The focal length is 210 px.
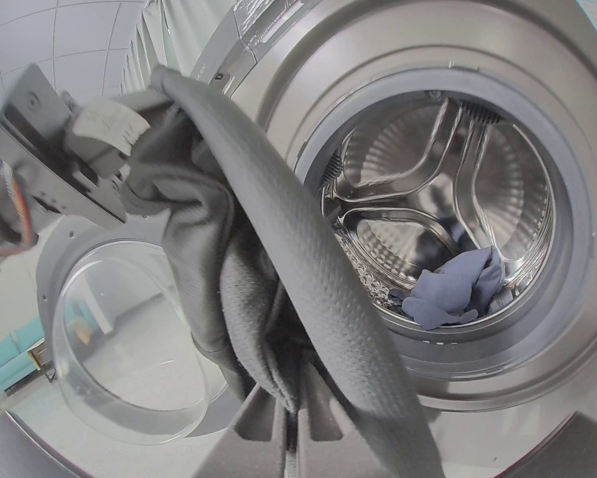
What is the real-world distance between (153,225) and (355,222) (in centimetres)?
46.7

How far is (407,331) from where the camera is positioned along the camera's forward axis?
0.273m

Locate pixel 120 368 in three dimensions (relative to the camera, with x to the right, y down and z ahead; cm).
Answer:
(-28.7, 20.8, 22.6)

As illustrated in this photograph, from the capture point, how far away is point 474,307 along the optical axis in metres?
0.254

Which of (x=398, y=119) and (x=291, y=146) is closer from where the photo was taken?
(x=291, y=146)

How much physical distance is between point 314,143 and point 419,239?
40.0 centimetres

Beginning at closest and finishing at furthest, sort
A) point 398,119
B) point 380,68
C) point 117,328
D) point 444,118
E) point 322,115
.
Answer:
point 380,68
point 322,115
point 117,328
point 444,118
point 398,119

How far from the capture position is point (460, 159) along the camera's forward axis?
12.64 inches

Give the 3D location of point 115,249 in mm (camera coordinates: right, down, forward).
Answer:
(-248, 11, 221)

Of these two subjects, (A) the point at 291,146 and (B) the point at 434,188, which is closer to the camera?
(A) the point at 291,146

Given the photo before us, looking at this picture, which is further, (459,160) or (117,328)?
(459,160)

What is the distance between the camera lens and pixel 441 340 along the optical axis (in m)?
0.229

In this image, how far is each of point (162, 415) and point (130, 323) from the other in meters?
0.178

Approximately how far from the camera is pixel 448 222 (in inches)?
14.90

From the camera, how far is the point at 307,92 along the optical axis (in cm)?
18.7

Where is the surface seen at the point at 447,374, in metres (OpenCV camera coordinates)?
(0.181, 0.158, 0.186)

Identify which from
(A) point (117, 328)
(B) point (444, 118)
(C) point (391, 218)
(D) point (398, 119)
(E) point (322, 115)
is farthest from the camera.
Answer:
(C) point (391, 218)

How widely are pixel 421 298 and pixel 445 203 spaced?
0.205m

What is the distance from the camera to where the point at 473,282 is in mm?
287

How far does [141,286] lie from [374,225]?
50.8 centimetres

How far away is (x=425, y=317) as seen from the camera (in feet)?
0.868

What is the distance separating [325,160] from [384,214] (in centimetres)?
31.4

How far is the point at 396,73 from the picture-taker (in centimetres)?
13.0
